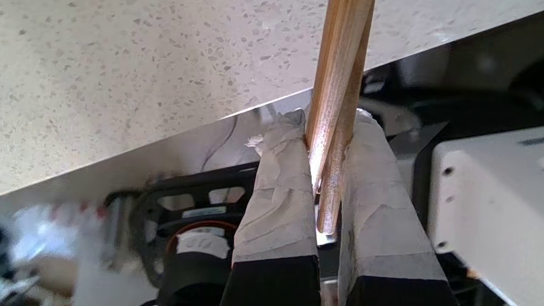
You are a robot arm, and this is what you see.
Range to pixel (162, 208) (centimeters)? Round it. Don't use digits.

Thirty-nine centimetres

Range to pixel (254, 52) (centimeters)? Round it. Don't use digits.

Twenty-five centimetres

Range to pixel (472, 150) (centimeters)? Round it. Don't use digits.

Thirty-eight centimetres

Range to pixel (132, 22) (centimeters)? Round it. Don't use digits.

Twenty-two centimetres

Range to pixel (268, 43) (centimeters)? Round it. Don't use digits.

Twenty-four centimetres

Range to pixel (125, 10) (centimeters)? Round it. Don't use digits.

Twenty-one centimetres

does pixel (512, 117) sit further than 100 centimetres away from the lens

No

Pixel (132, 22) to pixel (472, 150), how far (centimeters)? Round it. Don't use digits.

Thirty-three centimetres

